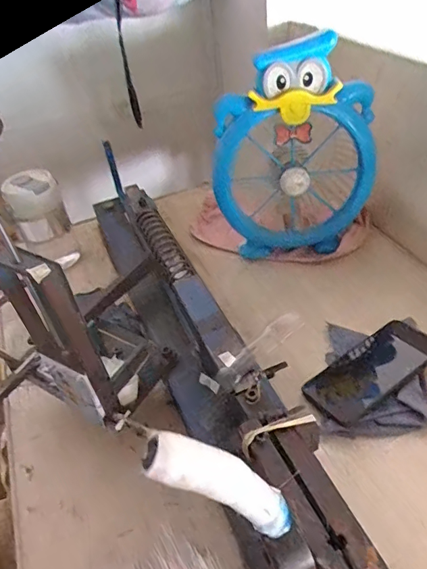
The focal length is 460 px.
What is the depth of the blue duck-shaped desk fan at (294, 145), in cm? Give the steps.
Endpoints: (324, 30), (324, 256)
True span: about 32.3 cm
Span in the image = 256 - 30 = 226 px
Depth = focal length * true span / span in the image = 460 * 32.3 / 226 = 65.7 cm
